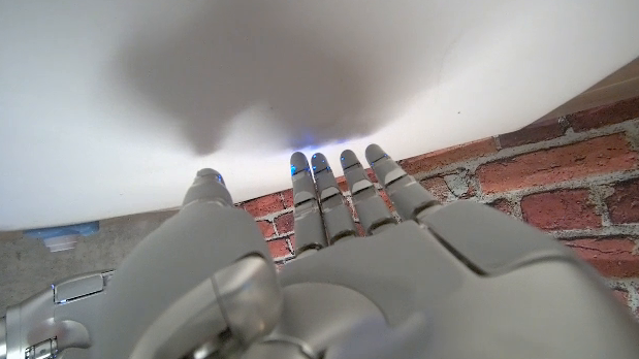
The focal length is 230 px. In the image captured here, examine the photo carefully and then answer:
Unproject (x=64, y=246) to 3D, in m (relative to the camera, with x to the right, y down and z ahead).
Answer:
(-0.407, 0.098, 0.351)

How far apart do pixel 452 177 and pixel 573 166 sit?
0.166 meters

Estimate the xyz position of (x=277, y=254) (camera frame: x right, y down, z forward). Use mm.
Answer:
(-143, 232, 762)

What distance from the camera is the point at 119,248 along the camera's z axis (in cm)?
69.7

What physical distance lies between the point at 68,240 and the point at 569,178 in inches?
31.66

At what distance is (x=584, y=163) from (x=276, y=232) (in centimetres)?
71.2

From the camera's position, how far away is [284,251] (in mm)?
747

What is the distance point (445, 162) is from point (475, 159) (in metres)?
0.052

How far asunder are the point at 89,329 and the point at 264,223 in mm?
528

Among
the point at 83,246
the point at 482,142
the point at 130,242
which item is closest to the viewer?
the point at 482,142

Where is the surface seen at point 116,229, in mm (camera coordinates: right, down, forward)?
(-644, 146, 704)

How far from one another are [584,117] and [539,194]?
0.438 feet

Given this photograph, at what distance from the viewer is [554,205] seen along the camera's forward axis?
0.383 m

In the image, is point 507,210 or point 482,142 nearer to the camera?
point 507,210

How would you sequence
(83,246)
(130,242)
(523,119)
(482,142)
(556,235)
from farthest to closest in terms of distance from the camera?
(130,242) → (83,246) → (482,142) → (556,235) → (523,119)

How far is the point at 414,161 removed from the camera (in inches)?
21.06

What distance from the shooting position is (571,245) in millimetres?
367

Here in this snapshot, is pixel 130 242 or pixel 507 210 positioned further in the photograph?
pixel 130 242

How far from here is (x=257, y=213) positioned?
818mm

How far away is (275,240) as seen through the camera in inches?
30.27

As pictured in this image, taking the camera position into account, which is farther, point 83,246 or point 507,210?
point 83,246

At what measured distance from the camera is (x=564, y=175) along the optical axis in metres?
0.382

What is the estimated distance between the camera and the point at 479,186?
1.461ft
